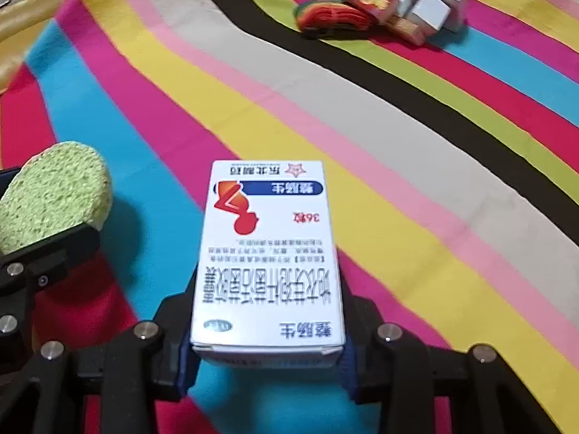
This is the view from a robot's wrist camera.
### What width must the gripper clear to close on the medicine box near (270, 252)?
roughly 4.2 cm

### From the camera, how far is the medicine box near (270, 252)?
roughly 9.7 cm

